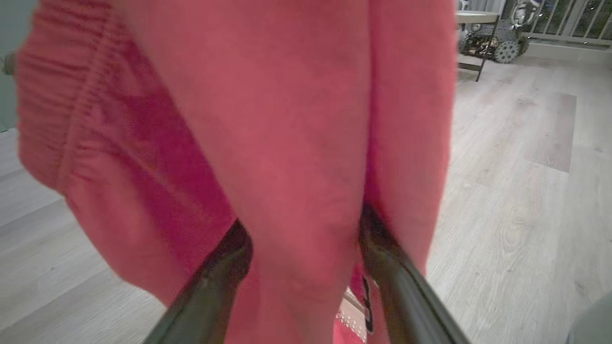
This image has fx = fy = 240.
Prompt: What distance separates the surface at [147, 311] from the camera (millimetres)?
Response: 567 millimetres.

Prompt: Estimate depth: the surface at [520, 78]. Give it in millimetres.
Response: 1850 millimetres.

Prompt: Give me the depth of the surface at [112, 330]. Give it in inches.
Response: 21.1 inches.

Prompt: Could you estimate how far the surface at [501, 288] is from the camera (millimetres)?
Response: 551 millimetres.

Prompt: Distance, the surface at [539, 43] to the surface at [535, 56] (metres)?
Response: 0.173 metres.

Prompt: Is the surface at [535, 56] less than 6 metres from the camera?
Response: Yes.

